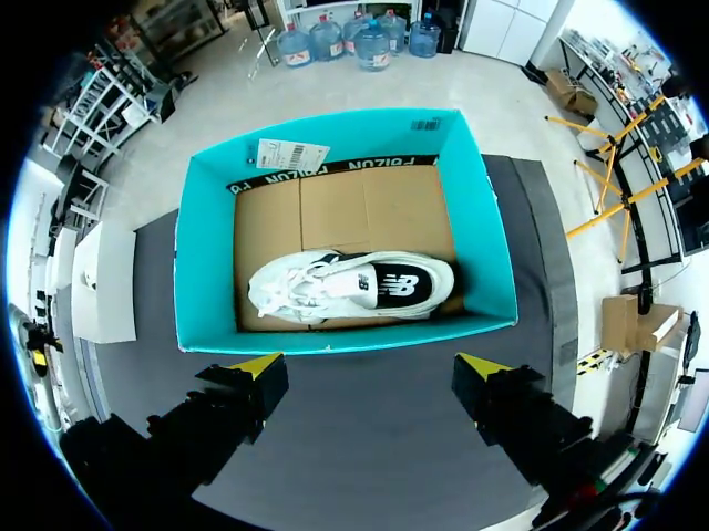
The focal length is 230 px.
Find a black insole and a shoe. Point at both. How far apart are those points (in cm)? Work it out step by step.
Black insole: at (404, 284), depth ≈ 31.7 cm
Shoe: at (308, 287), depth ≈ 28.8 cm
Offset in the image plane ≈ 12.6 cm
Depth offset = 31.7 - 28.8 = 2.9 cm
Straight-line distance = √(offset in the image plane² + depth offset²) = √(12.6² + 2.9²) = 12.9 cm
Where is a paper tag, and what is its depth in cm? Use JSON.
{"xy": [277, 154], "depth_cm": 30.5}
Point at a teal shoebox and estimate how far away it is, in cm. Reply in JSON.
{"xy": [374, 137], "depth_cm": 30.4}
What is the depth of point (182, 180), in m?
1.273
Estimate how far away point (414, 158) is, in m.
0.371
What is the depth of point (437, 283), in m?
0.287
